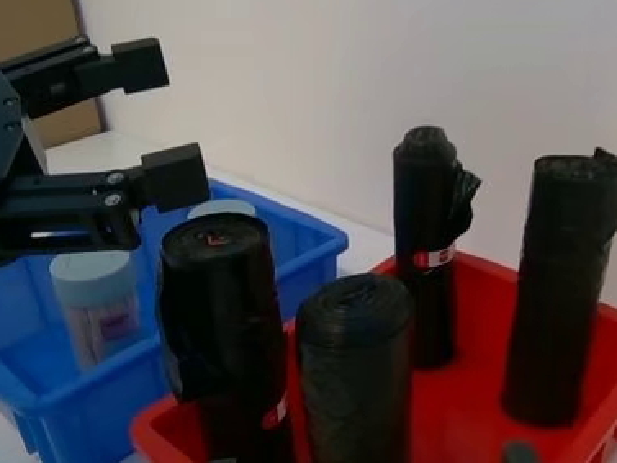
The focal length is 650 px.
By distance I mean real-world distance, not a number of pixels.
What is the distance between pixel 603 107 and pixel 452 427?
0.23 m

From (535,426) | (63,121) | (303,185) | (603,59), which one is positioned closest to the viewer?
(535,426)

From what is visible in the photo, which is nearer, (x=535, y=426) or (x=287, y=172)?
(x=535, y=426)

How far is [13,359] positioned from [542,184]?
1.256 feet

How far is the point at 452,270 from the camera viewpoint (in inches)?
15.80

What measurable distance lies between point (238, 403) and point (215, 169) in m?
0.52

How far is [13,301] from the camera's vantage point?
1.583ft

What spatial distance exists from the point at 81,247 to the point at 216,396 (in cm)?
10.8

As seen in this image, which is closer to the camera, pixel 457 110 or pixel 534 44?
pixel 534 44

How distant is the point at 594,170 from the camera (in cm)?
31.2

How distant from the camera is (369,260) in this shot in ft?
1.88

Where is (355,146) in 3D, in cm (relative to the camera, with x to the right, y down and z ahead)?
(4.5, -7.8, 59.9)

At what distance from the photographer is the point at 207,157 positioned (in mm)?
785

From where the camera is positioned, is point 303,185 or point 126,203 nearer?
point 126,203

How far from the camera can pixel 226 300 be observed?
26.3cm

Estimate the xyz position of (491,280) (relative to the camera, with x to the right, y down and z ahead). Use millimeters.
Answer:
(118, 32, 408)

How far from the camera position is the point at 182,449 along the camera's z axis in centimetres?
31.7

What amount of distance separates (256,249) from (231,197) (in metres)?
0.28

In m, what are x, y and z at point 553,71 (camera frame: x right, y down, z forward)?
(0.167, -0.109, 0.431)

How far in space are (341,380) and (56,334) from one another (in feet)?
1.13

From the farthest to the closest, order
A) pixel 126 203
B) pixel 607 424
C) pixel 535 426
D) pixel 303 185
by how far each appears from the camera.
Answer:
1. pixel 303 185
2. pixel 535 426
3. pixel 607 424
4. pixel 126 203

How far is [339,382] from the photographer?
218 mm

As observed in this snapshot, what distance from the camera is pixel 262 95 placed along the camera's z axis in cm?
66.7
